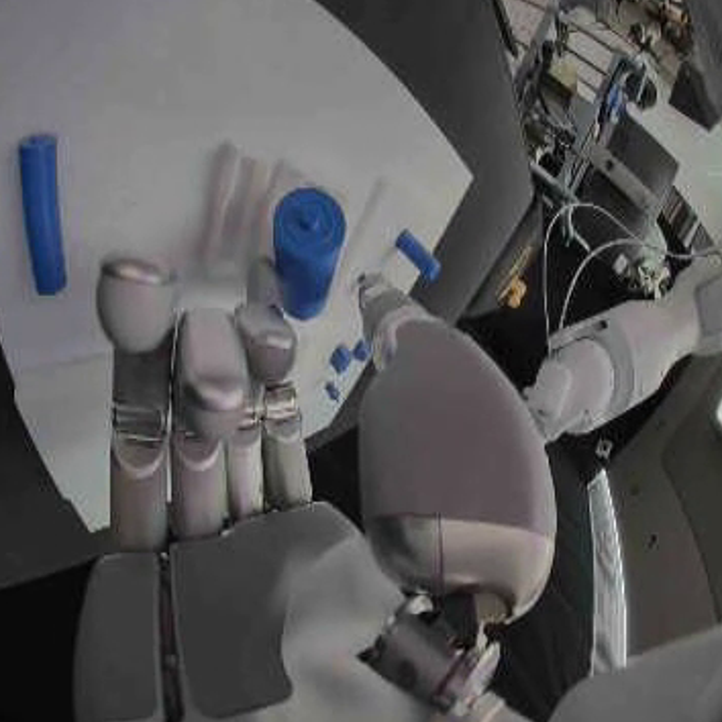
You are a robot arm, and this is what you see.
> Say whether point column 366, row 141 sits closer to the lens than point column 304, row 109 does.
No.
> Is point column 306, row 333 nearer the camera than point column 345, row 94 is?
No.
> From where this photo was taken, how far away is point column 253, row 45? [meters] Digits only.
0.078
> What distance separates point column 500, row 207 from the camera? [meters] Digits only.
0.419
> For this image, determine the depth of point column 221, row 170. [meters] Digits only.
0.104
